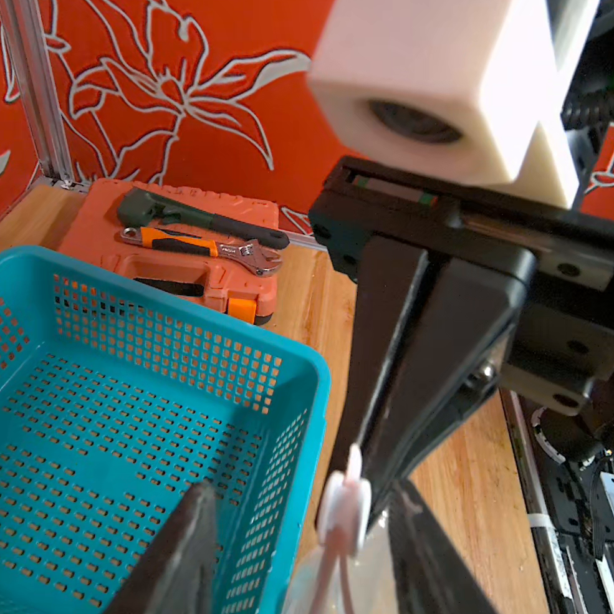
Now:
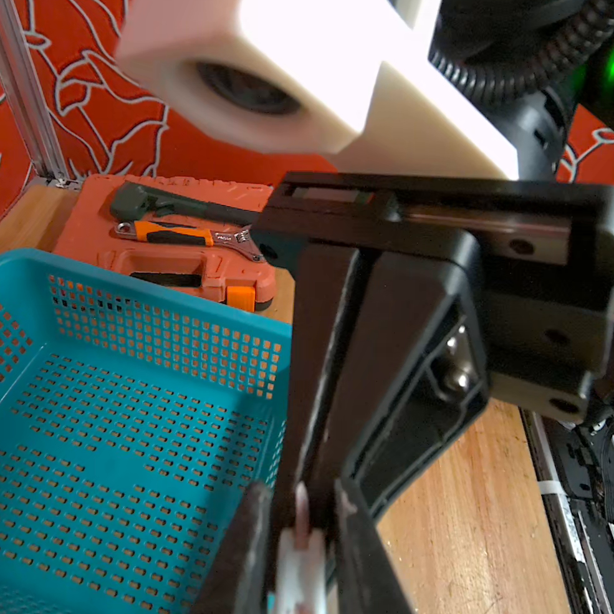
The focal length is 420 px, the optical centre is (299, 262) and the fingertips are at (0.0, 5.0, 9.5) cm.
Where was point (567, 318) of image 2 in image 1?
[591, 334]
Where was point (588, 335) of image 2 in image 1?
[606, 350]
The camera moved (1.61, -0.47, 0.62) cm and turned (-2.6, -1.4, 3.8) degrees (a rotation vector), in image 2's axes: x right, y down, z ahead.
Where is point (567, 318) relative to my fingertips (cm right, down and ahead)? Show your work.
Same point in image 1: (591, 334)
Lens distortion: small
Without the rotation = (591, 334) rotated by (2.6, 1.4, -3.8) degrees = (608, 296)
Shift in x = 608 − 567 = 41 px
Pixels from centre = 608 − 299 = 309 px
Depth = (focal length × move right − pixels from centre × move ahead) / shift = (420 × 1.61 − 309 × 0.62) / 41 = (676.2 − 191.58) / 41 = 484.62 / 41 = 11.8 cm
Right of the camera = (x − centre x) × depth / focal length = (567 − 299) × 11.8 / 420 = 7.5 cm
Down from the camera = (y − centre y) × depth / focal length = (318 − 262) × 11.8 / 420 = 1.6 cm
Offset = (right, down, depth) − fingertips = (7.5, 1.6, 11.8) − (0.0, 5.0, 9.5) = (7.5, -3.4, 2.3) cm
Between the fingers? no
